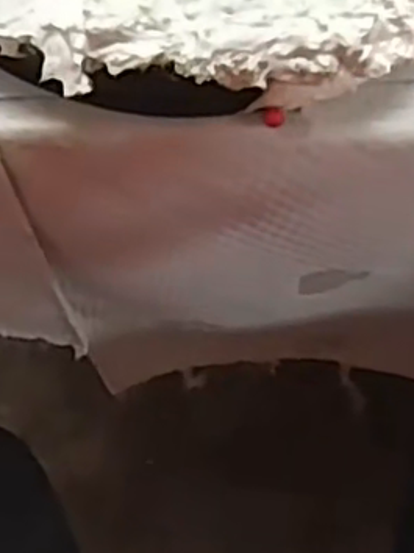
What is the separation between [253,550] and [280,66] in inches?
30.15

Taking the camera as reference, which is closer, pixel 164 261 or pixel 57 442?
pixel 164 261

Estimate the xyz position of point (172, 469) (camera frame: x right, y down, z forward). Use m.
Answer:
(-0.037, 0.207, 1.038)

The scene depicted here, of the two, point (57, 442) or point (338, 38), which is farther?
point (57, 442)

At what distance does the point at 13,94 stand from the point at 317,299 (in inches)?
10.91

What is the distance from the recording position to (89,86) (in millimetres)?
334

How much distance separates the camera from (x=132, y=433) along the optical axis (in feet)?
3.46

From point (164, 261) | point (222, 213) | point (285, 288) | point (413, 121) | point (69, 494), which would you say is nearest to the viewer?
point (413, 121)

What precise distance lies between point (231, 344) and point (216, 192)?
1.345 feet

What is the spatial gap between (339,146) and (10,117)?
134mm

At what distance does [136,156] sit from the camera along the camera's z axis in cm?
38.1

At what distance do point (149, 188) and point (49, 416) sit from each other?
70.2 cm

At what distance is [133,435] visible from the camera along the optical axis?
1.05 m

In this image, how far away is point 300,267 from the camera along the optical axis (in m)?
0.52

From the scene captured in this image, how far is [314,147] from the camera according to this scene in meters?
0.36

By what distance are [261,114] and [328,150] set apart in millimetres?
32

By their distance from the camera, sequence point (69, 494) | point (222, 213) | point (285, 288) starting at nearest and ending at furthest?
point (222, 213) → point (285, 288) → point (69, 494)

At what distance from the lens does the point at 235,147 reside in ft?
1.21

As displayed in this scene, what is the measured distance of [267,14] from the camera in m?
0.32

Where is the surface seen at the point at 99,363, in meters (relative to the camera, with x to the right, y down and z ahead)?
(-0.090, 0.071, 0.781)

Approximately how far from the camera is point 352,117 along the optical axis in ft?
1.18

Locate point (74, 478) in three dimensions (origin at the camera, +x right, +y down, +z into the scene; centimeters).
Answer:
(-14.7, 22.1, 105.6)

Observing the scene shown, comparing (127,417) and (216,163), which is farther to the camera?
(127,417)
